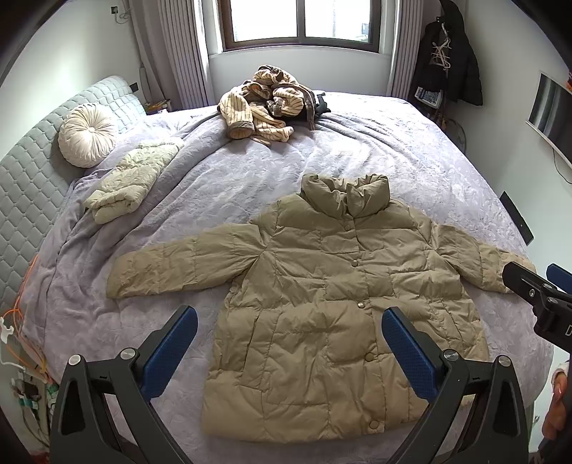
Guess how far pixel [380, 323] is from the lens. (Unit: m)
=> 0.366 metres
Which is more close to camera, pixel [448, 136] or pixel [347, 342]?
=> pixel [347, 342]
Work out how far pixel [322, 74] is from the camera's viewpoint. (Unit: m)
=> 1.441 metres
What is the depth value of pixel [255, 164], in m?
=> 0.740 metres
quick check: pixel [151, 292] or pixel [445, 206] closer to cam?
=> pixel [151, 292]
